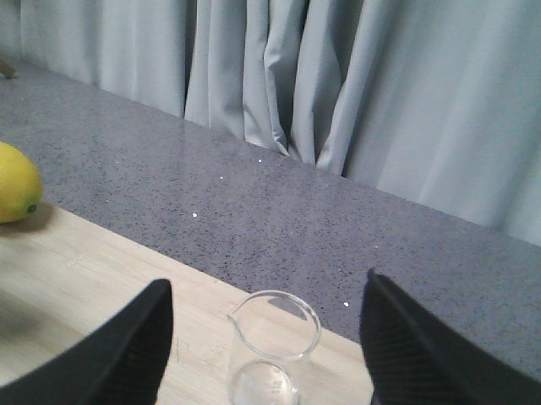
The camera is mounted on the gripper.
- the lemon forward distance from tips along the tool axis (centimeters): 22
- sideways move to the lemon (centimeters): left 20
